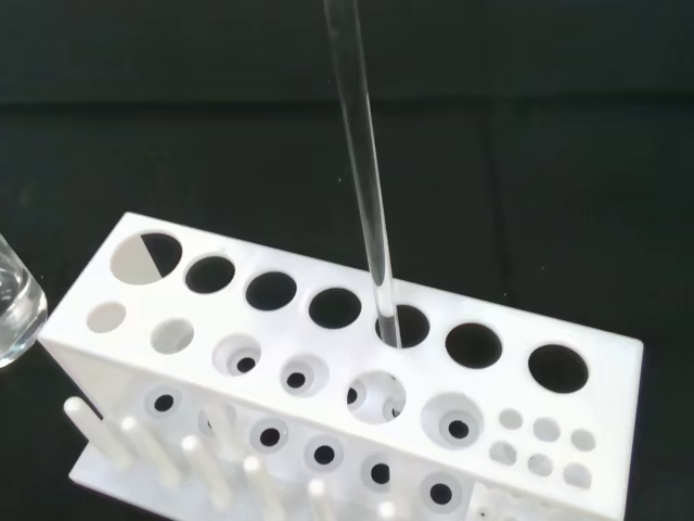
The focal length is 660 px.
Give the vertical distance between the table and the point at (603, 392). About 9 cm.
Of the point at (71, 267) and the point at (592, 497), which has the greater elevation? The point at (592, 497).
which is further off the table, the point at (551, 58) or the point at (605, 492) The point at (605, 492).
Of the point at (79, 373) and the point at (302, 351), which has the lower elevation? The point at (79, 373).
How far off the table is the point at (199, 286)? About 8 cm.
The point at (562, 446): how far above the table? About 9 cm.
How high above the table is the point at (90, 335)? About 9 cm.
